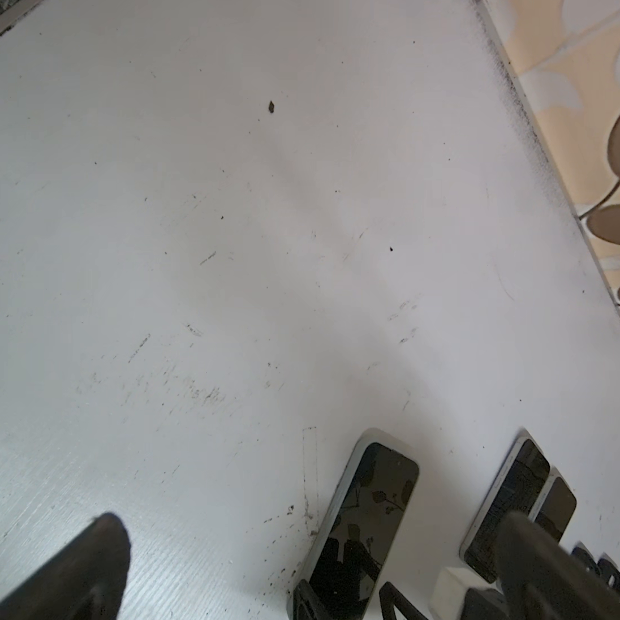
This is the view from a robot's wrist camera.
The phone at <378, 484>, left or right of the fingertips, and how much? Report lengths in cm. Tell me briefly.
Roughly 5.7 centimeters right.
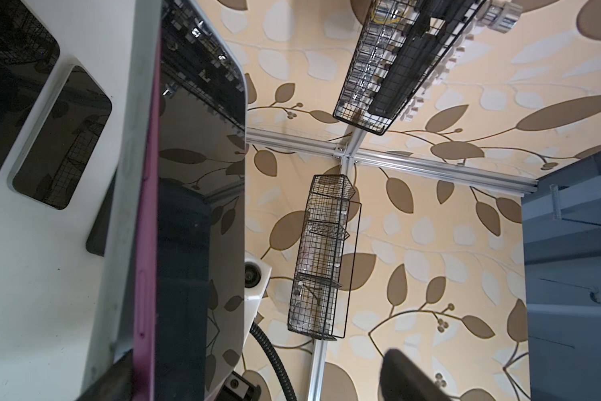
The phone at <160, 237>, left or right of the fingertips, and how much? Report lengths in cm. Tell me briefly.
Roughly 3.4 centimeters left.
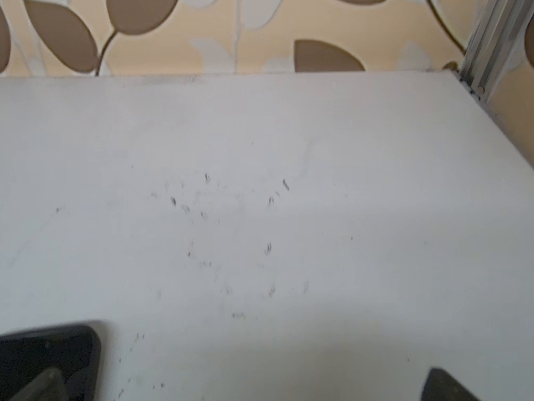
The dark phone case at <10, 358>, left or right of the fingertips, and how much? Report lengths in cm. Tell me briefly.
Roughly 13.2 centimeters left.
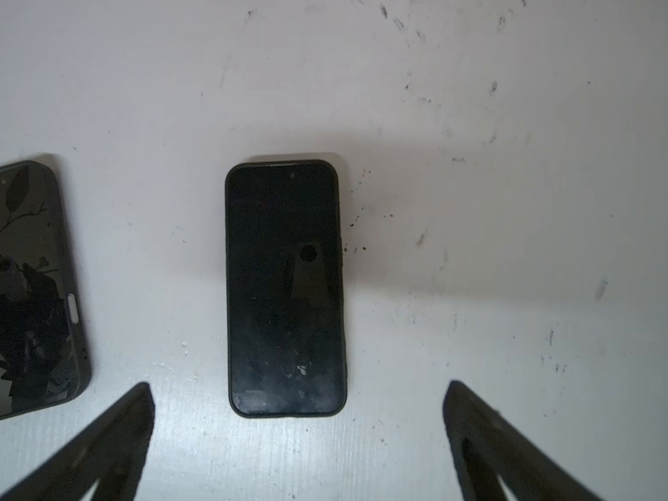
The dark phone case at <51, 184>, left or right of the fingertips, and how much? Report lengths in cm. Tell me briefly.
Roughly 16.5 centimeters left.
